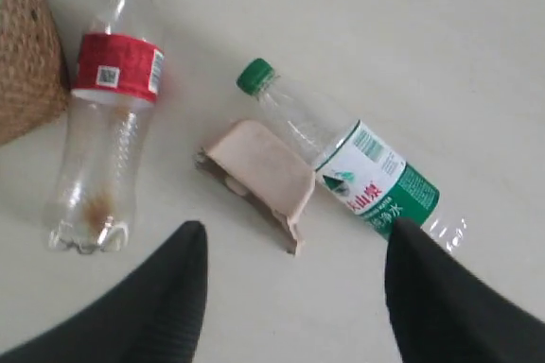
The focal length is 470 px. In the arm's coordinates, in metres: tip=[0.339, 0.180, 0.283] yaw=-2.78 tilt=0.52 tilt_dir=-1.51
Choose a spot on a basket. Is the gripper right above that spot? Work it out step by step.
Basket: pixel (34, 77)
Where the gripper would land: (237, 212)
Offset right in the image ~ -0.139 m
Offset up in the image ~ 0.089 m
Image right, in the arm's axes = (cos(yaw), sin(yaw)) = (cos(-2.78), sin(-2.78)) = (-0.935, -0.354)
Image up, in the arm's axes = (-sin(yaw), cos(yaw)) = (0.354, -0.935)
Move = offset right * image right + offset up * image up = -0.139 * (-0.935, -0.354) + 0.089 * (0.354, -0.935) = (0.161, -0.034) m
New position = tip + move = (0.339, 0.180) + (0.161, -0.034) = (0.500, 0.146) m
Length of the move = sqrt(0.161**2 + (-0.034)**2) = 0.165 m
Lined up (within 0.02 m)? 0.165 >= 0.02, so no
